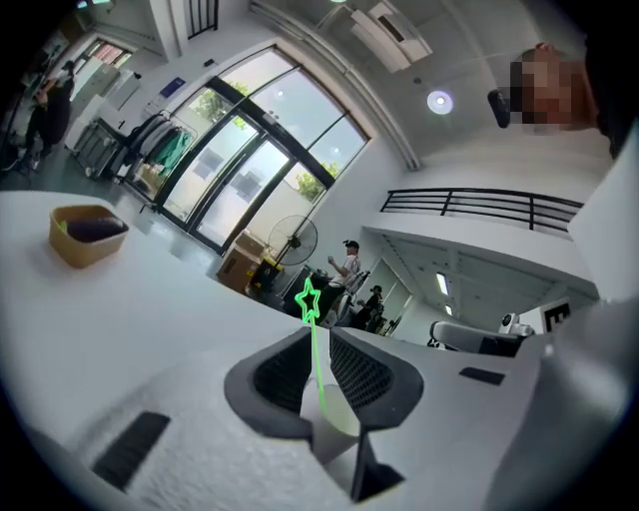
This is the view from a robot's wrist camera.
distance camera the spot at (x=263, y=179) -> 8.8 ft
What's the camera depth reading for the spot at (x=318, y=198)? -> 10.8 ft
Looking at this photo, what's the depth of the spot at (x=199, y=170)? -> 6.9 ft
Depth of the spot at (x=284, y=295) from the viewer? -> 8.6 ft
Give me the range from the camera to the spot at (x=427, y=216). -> 7.9 ft
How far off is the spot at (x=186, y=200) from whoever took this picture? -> 7.1 ft
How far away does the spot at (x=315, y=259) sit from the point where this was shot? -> 10.9 ft
